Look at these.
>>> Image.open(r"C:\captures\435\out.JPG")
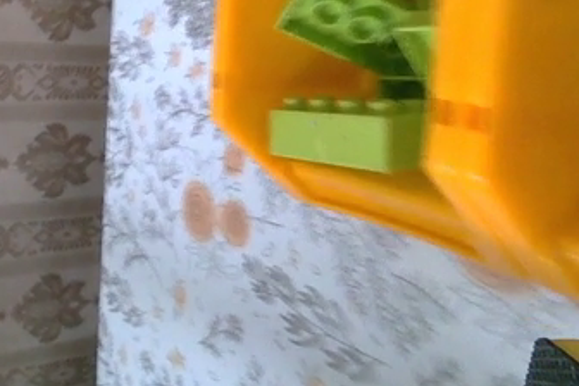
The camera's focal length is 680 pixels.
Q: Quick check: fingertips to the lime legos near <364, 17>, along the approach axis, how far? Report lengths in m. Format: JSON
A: {"result_m": 0.183}
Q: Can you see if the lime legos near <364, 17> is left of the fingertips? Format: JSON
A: {"result": false}
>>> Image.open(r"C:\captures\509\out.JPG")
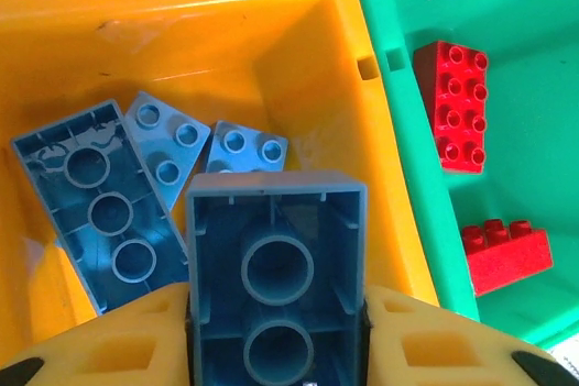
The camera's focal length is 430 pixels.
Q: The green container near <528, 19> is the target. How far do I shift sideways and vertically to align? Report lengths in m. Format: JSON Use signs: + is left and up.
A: {"left_m": -0.119, "up_m": 0.041}
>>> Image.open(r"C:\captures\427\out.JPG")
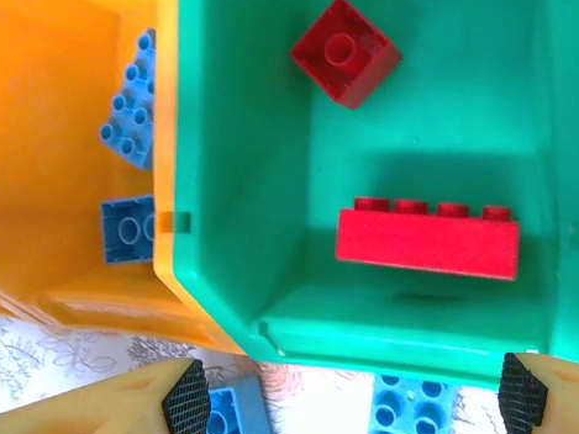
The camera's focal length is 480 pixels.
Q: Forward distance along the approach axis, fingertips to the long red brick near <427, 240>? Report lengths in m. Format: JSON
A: {"result_m": 0.075}
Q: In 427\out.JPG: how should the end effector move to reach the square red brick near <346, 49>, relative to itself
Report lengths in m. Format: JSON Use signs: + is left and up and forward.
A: {"left_m": 0.001, "up_m": 0.042, "forward_m": 0.132}
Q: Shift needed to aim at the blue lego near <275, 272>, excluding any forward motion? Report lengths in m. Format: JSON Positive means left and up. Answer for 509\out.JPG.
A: {"left_m": 0.000, "up_m": 0.016}
